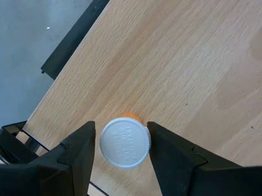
Is the orange medicine bottle at (x=124, y=143)'s width bigger than 4 cm?

no

